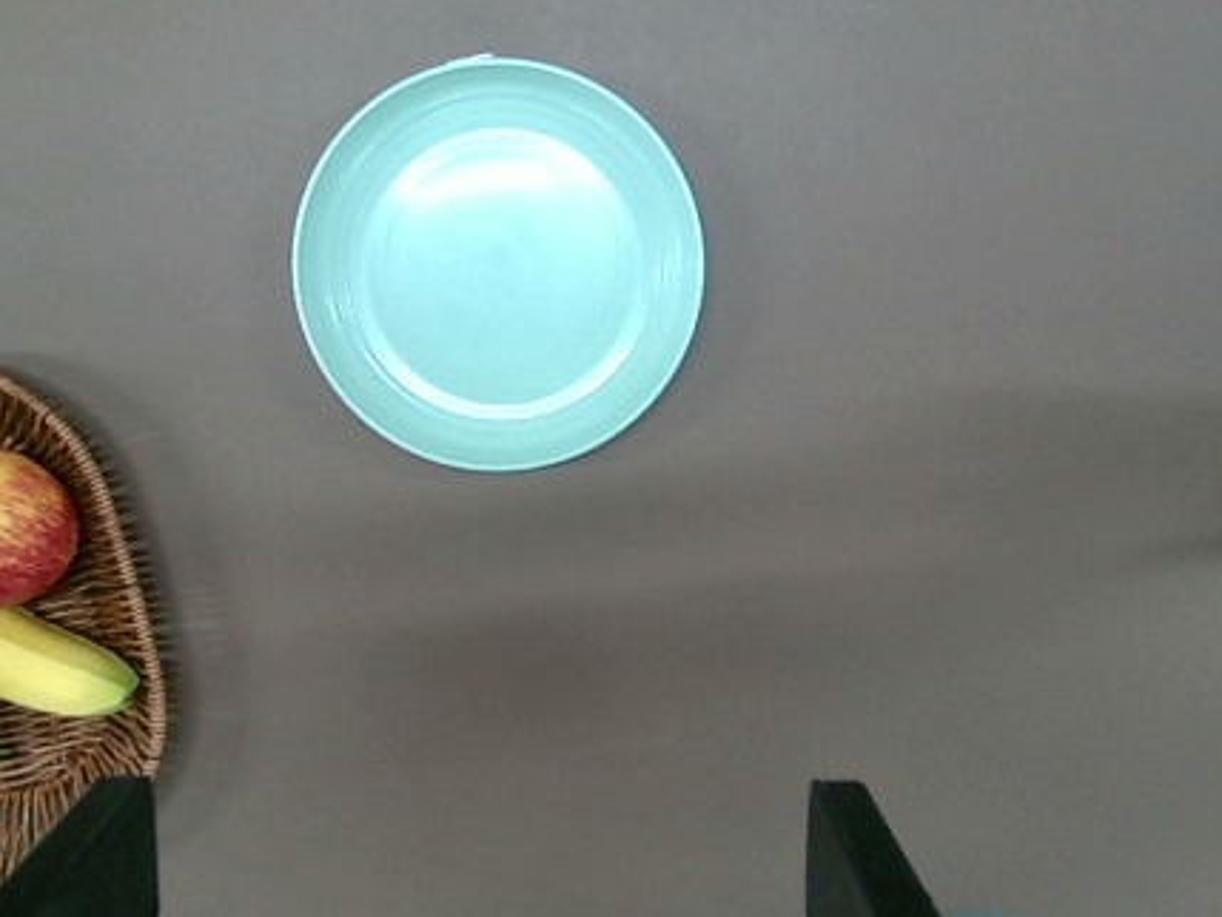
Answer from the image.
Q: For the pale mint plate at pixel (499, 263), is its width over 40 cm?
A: No
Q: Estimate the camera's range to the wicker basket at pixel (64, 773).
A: Around 58.0 cm
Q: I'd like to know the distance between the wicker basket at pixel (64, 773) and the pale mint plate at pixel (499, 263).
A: Around 35.4 cm
